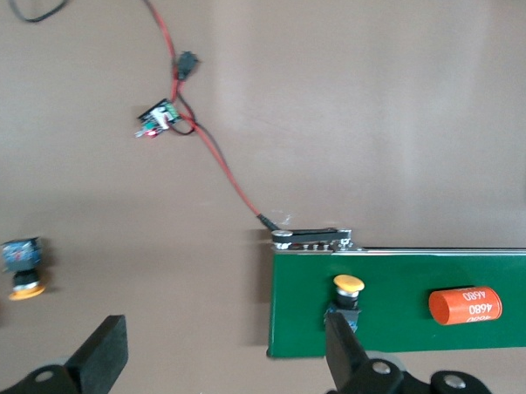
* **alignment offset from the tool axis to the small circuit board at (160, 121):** Left by 113 mm, up by 135 mm
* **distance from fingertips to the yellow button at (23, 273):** 416 mm
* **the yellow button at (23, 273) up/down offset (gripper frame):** Down by 71 mm
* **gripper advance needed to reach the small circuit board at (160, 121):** 316 mm
